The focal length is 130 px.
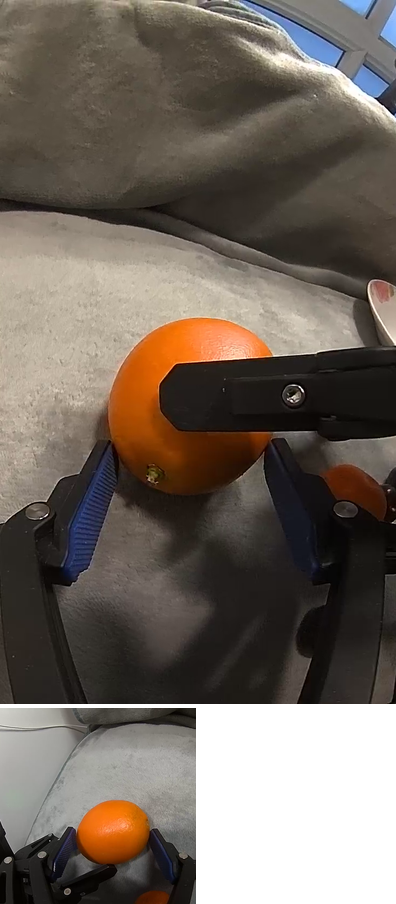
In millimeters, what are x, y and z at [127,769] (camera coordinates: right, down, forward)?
(43, -54, 175)

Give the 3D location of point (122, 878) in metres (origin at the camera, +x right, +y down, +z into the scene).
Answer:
(0.027, 0.085, 0.127)

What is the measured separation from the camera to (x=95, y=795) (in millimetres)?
196

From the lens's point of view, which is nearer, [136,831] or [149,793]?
[136,831]

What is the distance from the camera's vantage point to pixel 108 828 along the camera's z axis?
0.102 meters

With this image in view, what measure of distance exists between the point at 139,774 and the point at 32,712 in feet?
0.889

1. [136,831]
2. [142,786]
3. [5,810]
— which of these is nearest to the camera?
[136,831]

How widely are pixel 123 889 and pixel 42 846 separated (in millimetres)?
123

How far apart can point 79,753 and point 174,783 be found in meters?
0.224

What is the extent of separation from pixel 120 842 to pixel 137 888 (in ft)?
0.227

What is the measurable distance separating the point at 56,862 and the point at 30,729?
0.931 ft

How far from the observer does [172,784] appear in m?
0.127

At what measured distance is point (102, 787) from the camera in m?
0.193

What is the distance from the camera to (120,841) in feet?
0.322

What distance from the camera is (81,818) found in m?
0.199

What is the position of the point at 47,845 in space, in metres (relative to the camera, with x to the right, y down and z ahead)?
(-0.069, 0.054, 0.156)

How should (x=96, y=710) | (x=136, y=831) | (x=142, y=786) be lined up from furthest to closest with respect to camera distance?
(x=96, y=710) → (x=142, y=786) → (x=136, y=831)

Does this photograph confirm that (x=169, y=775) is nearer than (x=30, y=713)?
Yes

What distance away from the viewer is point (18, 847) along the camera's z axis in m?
0.317

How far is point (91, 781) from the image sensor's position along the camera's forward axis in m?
0.214

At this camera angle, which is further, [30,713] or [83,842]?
[30,713]

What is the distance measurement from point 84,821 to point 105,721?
0.715 feet

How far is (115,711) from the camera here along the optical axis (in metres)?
0.188
